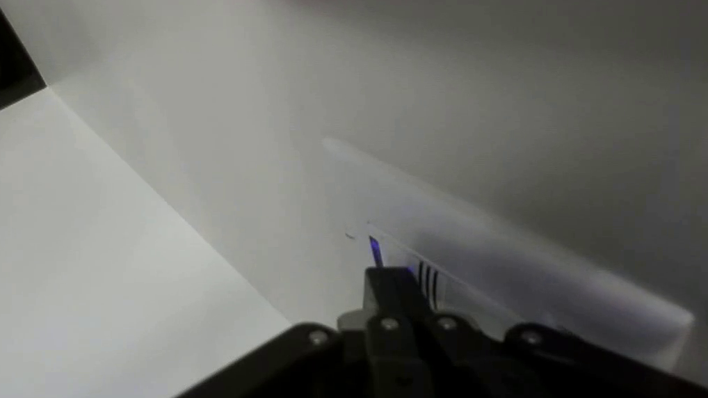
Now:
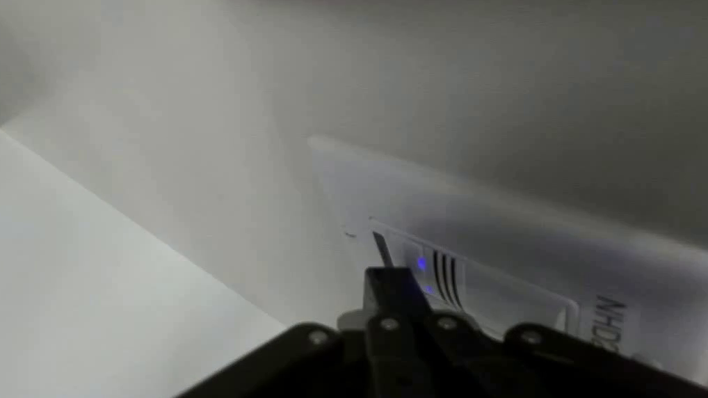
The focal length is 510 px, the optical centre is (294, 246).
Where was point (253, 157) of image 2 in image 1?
[274, 150]
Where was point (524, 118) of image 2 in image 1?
[509, 149]
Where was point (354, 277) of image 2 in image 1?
[353, 277]
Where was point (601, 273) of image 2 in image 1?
[561, 303]
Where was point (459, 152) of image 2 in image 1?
[452, 172]
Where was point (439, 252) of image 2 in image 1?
[424, 264]
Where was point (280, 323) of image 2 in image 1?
[283, 317]
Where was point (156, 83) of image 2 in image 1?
[196, 67]
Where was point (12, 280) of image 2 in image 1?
[37, 232]
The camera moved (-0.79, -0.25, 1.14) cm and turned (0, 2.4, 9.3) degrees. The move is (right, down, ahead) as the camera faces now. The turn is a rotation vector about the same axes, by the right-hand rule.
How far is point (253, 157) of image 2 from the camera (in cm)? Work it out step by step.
Match in image 1: (274, 150)
Lens distortion: small
With the camera's turn undone = (274, 150) rotated by (0, -2.4, -9.3) degrees = (237, 156)
Shift in x = 237 - 253 = -16 px
Pixels from centre = 237 - 294 = -57 px
Depth = (focal length · move right - pixels from centre · move ahead) / shift = (510 · (-0.79) - (-57) · 1.14) / (-16) = (-402.9 - (-64.98)) / (-16) = -337.92 / (-16) = 21.1 cm
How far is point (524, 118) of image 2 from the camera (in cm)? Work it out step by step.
Match in image 1: (509, 149)
Lens distortion: small
With the camera's turn undone = (509, 149) rotated by (0, -2.4, -9.3) degrees = (466, 119)
Shift in x = 466 - 524 = -58 px
Pixels from centre = 466 - 294 = 172 px
Depth = (focal length · move right - pixels from centre · move ahead) / shift = (510 · (-0.79) - 172 · 1.14) / (-58) = (-402.9 - 196.08) / (-58) = -598.98 / (-58) = 10.3 cm
